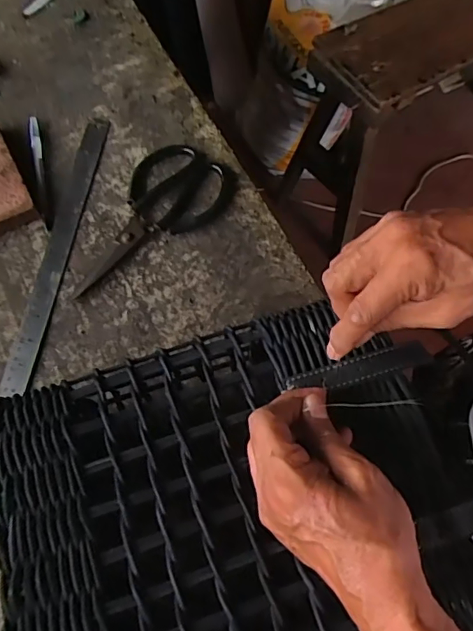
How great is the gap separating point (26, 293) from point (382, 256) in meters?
0.372

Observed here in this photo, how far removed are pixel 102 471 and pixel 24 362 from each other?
7.98 inches

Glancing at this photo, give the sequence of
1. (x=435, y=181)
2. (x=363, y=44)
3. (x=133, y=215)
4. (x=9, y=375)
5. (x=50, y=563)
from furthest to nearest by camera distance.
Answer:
(x=435, y=181) > (x=363, y=44) > (x=133, y=215) > (x=9, y=375) > (x=50, y=563)

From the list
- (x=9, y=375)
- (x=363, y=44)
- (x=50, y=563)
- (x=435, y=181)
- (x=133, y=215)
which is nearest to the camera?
(x=50, y=563)

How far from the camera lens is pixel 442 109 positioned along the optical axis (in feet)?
5.945

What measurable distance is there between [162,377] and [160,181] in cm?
29.1

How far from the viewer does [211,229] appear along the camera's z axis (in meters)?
0.543

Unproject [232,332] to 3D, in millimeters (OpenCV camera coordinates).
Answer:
(-3, 12, 364)

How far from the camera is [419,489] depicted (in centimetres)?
32.0

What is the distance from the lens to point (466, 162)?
168.4cm

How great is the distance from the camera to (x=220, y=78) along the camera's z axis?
161.3 centimetres

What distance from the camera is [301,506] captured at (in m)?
0.258

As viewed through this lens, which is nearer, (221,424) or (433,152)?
(221,424)

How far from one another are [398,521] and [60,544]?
0.657 ft

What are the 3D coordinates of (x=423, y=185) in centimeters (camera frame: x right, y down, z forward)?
(61.2, -42.6, 164.2)

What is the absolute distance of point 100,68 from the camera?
2.077 ft

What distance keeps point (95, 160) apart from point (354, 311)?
1.326ft

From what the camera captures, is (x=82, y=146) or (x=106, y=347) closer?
(x=106, y=347)

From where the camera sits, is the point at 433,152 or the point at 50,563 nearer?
the point at 50,563

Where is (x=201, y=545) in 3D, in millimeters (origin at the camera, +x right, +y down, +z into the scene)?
(-21, 142, 309)

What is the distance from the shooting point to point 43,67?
25.09 inches

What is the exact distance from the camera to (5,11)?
2.223ft

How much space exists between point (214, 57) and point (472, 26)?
2.621 feet
